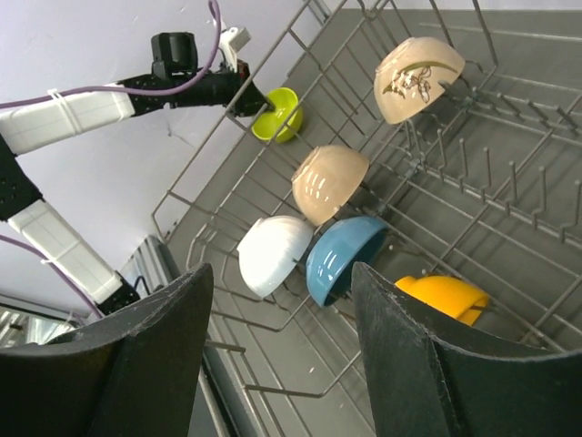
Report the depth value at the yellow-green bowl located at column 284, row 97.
72.1 centimeters
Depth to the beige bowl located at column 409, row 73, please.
42.2 centimeters
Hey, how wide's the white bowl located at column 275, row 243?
10.7 centimeters
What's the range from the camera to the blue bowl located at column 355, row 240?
35.6 centimeters
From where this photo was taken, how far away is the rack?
44.4 centimeters
